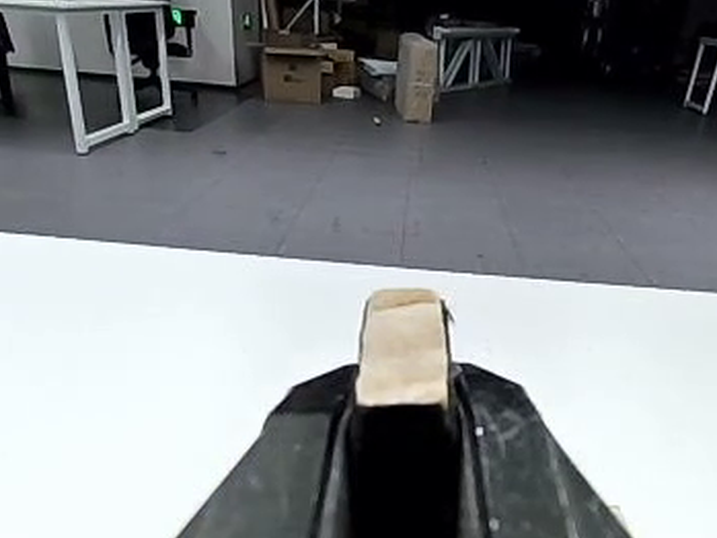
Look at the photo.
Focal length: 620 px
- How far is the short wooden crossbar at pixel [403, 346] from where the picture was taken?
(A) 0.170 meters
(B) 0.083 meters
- B
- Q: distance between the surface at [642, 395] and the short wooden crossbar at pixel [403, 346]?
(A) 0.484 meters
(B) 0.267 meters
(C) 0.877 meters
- B
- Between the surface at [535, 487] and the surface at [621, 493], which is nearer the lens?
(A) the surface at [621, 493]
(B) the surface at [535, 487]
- B
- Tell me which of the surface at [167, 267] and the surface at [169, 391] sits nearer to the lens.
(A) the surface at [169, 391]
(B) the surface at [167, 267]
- A
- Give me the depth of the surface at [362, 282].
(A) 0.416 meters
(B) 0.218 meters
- A
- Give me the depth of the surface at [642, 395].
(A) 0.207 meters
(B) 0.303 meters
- B
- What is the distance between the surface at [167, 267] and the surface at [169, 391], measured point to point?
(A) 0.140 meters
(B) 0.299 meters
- A
